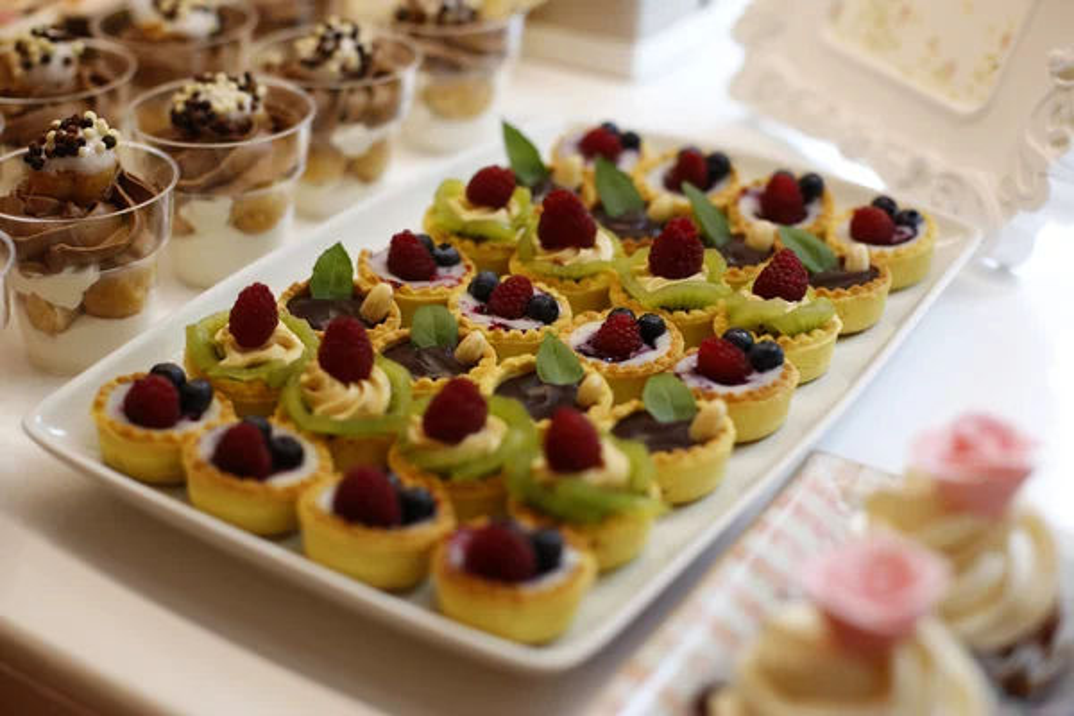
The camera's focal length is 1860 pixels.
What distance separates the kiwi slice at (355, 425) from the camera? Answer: 59.2 centimetres
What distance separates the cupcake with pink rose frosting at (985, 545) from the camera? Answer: 50.0 centimetres
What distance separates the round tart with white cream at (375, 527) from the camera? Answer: 54.5 centimetres
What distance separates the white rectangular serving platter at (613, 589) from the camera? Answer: 56.1 centimetres
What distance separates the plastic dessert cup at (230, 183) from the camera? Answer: 71.0 centimetres
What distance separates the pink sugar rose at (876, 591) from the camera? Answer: 46.4 centimetres
